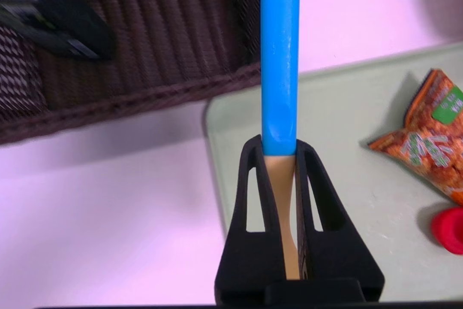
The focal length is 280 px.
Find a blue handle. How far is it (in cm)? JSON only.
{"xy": [276, 91], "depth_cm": 10.2}
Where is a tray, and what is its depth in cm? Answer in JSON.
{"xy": [354, 98], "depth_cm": 30.2}
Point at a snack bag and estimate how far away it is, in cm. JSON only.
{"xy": [449, 144], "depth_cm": 24.6}
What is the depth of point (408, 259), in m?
0.284
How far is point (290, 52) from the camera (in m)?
0.099
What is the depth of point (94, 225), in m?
0.298
